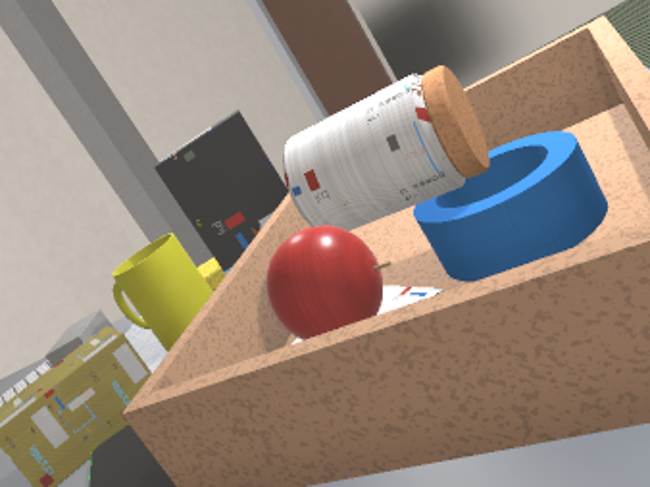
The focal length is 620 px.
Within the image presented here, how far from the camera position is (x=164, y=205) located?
1863 mm

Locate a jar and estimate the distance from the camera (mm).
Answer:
(385,153), 427 mm

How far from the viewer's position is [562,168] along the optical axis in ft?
1.322

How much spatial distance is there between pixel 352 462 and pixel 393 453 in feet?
0.075

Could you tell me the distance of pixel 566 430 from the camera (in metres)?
0.278

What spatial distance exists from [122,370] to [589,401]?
383mm

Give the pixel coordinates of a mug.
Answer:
[162,289]

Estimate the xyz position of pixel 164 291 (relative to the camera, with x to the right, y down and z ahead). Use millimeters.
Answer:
(-164, 49, 615)

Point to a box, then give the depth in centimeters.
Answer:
(224, 187), 63.5 centimeters

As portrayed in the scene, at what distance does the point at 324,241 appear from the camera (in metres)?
0.363

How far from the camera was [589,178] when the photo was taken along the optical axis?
0.421 meters

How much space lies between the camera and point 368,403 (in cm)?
29.7

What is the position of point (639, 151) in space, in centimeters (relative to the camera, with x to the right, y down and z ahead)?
(21.4, -6.4, 48.4)

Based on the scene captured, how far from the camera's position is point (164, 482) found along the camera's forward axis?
393mm

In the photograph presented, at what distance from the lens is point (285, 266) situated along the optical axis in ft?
1.184

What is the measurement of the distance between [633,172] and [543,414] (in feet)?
0.802

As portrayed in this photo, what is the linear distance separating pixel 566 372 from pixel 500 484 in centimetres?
5.5
